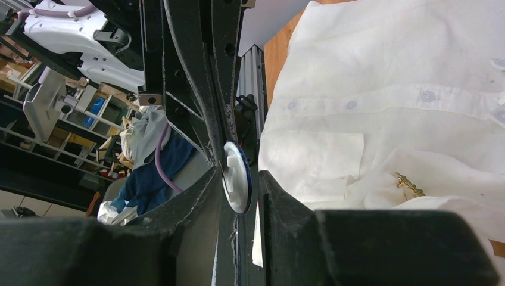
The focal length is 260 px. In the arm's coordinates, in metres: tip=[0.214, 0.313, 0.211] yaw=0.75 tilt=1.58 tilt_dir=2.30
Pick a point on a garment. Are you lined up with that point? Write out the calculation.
Garment: at (386, 107)
Going straight down, the gripper lands at: (239, 172)
Offset right in the image ≈ 0.065 m
Offset up in the image ≈ 0.130 m
Image right, in the arm's axes = (cos(yaw), sin(yaw)) = (cos(0.75), sin(0.75)) = (0.732, 0.682)
Image up, in the arm's axes = (-sin(yaw), cos(yaw)) = (-0.682, 0.732)
Move = offset right × image right + offset up × image up = 0.065 × (0.732, 0.682) + 0.130 × (-0.682, 0.732) = (-0.041, 0.139) m
Target = tip + move = (0.214, 0.313) + (-0.041, 0.139) = (0.173, 0.452) m
Length of the move = √((-0.041)² + 0.139²) = 0.145 m
Lined up (within 0.02 m)? 0.145 ≥ 0.02, so no
